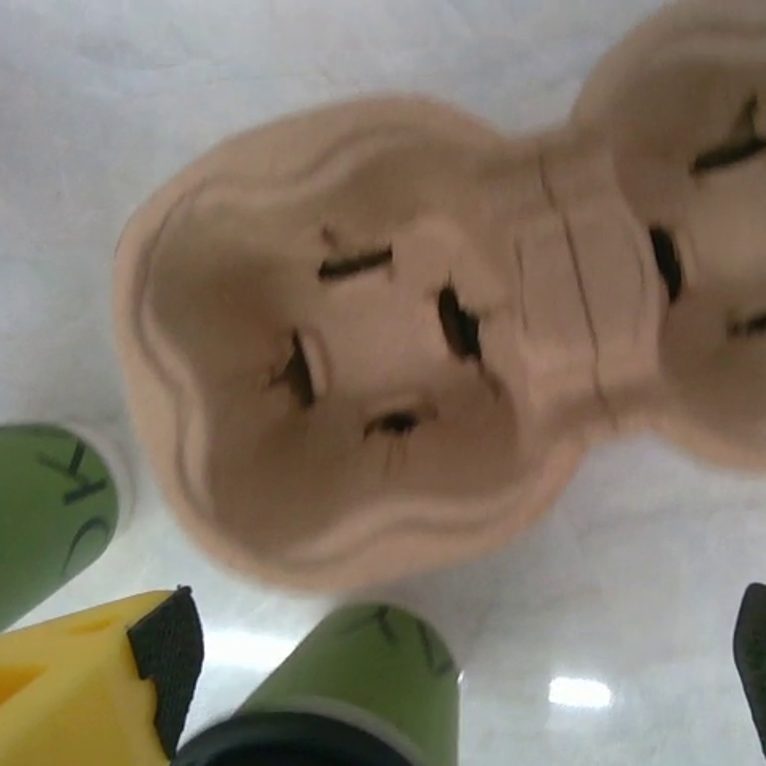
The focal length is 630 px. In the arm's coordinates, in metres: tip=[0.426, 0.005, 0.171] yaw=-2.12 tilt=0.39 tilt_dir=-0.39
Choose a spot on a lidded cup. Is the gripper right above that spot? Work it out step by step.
Lidded cup: at (353, 694)
Spot straight below the gripper: (480, 521)
Error right in the image ~ -0.038 m
Error up in the image ~ -0.057 m
Image right, in the arm's axes = (cos(yaw), sin(yaw)) = (cos(-2.12), sin(-2.12)) = (-0.522, -0.853)
Image up, in the arm's axes = (-sin(yaw), cos(yaw)) = (0.853, -0.522)
Move = error right * image right + error up * image up = -0.038 * (-0.522, -0.853) + (-0.057) * (0.853, -0.522) = (-0.029, 0.062) m
Goal = tip + move = (0.426, 0.005) + (-0.029, 0.062) = (0.397, 0.067) m
Distance to move = sqrt((-0.029)**2 + 0.062**2) = 0.068 m
Lined up (within 0.02 m)? 0.068 >= 0.02, so no
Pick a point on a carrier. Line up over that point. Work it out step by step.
Carrier: at (433, 319)
Spot straight below the gripper: (480, 521)
Error right in the image ~ -0.015 m
Error up in the image ~ 0.047 m
Image right, in the arm's axes = (cos(yaw), sin(yaw)) = (cos(-2.12), sin(-2.12)) = (-0.522, -0.853)
Image up, in the arm's axes = (-sin(yaw), cos(yaw)) = (0.853, -0.522)
Move = error right * image right + error up * image up = -0.015 * (-0.522, -0.853) + 0.047 * (0.853, -0.522) = (0.048, -0.012) m
Goal = tip + move = (0.426, 0.005) + (0.048, -0.012) = (0.474, -0.007) m
Distance to move = sqrt(0.048**2 + (-0.012)**2) = 0.049 m
Lined up before the move (within 0.02 m)? 0.049 >= 0.02, so no
